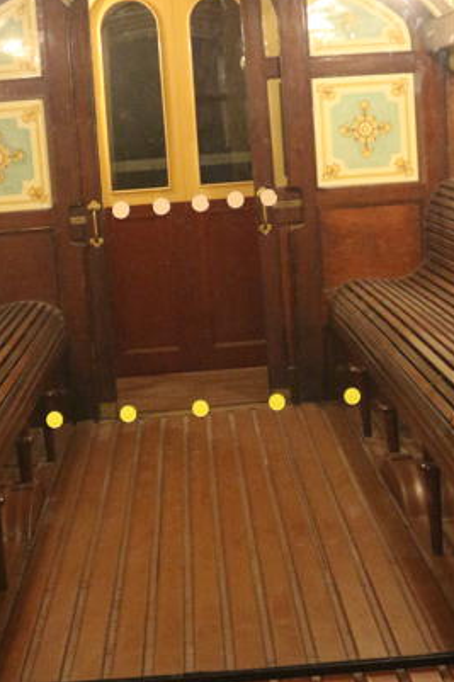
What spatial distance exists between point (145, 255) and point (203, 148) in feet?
2.20

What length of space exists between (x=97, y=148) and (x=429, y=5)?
6.36 feet

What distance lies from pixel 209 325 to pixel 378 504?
5.12ft

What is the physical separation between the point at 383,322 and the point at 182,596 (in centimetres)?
201

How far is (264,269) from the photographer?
6.58 m

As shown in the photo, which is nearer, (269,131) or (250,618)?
(250,618)

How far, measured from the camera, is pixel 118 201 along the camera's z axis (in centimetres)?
638

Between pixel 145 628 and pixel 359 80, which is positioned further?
pixel 359 80

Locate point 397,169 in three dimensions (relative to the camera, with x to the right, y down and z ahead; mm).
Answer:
(1008, -1020, 6808)

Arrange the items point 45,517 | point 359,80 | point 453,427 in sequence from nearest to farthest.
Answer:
1. point 453,427
2. point 45,517
3. point 359,80

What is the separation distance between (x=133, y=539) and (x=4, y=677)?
1.23 m

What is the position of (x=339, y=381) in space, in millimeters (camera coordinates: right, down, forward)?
(657, 234, 6794)

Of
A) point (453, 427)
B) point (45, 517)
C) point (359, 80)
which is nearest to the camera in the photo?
point (453, 427)

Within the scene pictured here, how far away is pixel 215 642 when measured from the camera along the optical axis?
4.35 m

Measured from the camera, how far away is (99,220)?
6405mm

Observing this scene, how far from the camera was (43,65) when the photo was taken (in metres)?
6.25

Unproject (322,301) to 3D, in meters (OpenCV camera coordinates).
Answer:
(0.57, -0.24, 6.87)

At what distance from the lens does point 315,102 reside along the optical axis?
6.81m

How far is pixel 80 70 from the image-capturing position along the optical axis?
249 inches

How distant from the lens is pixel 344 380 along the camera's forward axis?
6.75m

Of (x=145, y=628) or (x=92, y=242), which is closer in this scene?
(x=145, y=628)

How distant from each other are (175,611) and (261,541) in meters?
0.72

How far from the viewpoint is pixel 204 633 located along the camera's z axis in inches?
174
